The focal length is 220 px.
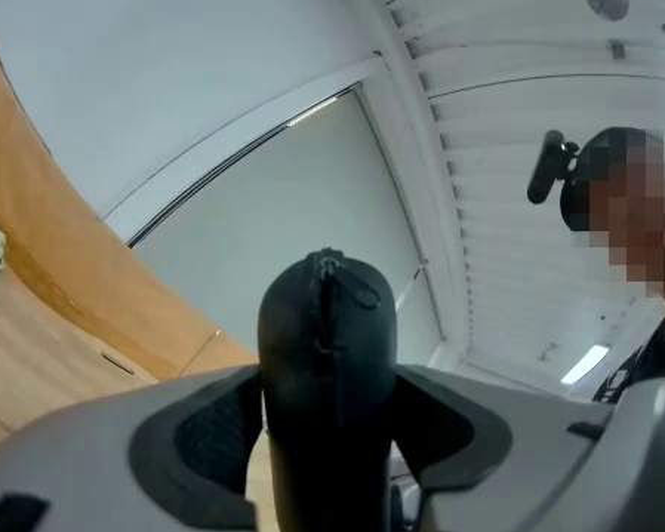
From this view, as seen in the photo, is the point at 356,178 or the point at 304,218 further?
the point at 356,178

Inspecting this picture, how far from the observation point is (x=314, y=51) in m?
0.812

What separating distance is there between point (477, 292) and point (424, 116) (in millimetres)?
2223

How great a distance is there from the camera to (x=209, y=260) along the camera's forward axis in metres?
0.855

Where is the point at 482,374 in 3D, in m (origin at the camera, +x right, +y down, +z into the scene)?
(2.628, 1.912, 3.337)

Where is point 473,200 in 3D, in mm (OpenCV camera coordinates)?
(1257, -569, 1768)

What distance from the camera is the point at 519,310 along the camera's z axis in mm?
2280

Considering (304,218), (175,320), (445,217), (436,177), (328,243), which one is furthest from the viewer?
(445,217)

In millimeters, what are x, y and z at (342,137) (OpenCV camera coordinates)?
(69, -793, 1252)

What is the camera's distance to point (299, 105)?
2.680 ft

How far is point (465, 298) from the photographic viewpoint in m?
2.738

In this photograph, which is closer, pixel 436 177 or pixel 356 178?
pixel 356 178

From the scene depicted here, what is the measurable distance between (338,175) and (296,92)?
0.554 meters

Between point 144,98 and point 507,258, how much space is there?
2.812 metres

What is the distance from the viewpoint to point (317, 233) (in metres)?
1.242

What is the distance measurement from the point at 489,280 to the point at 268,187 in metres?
2.560

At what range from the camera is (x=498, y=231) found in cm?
181.3

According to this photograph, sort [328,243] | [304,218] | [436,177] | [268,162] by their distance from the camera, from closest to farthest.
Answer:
1. [268,162]
2. [304,218]
3. [328,243]
4. [436,177]

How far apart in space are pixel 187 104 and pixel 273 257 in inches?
29.09

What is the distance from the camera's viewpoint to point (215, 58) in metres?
0.559

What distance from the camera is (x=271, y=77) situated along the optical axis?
717mm

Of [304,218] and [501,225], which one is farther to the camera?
[501,225]

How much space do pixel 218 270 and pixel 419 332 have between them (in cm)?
242.2
